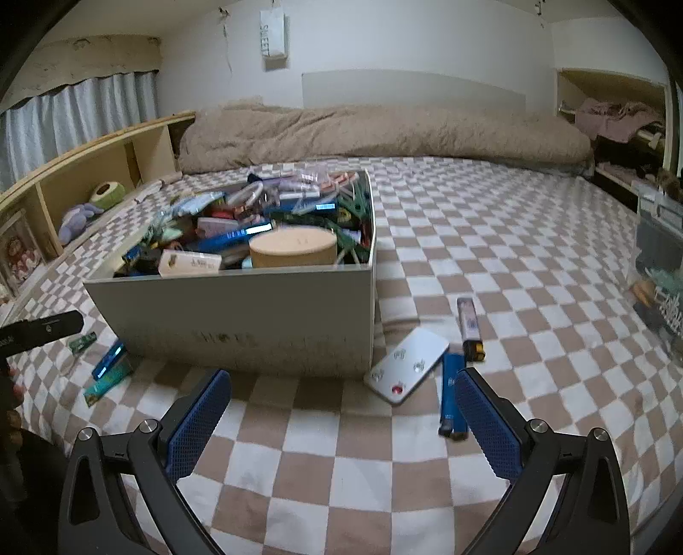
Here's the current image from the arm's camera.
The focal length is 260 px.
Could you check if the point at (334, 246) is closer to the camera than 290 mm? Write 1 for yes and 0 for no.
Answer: 1
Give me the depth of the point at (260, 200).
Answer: 27.0 cm
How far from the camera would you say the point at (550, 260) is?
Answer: 33.2 cm
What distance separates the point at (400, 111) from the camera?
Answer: 87.1 cm
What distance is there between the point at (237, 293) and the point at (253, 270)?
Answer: 2.3 cm
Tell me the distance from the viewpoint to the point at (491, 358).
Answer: 21.5 cm
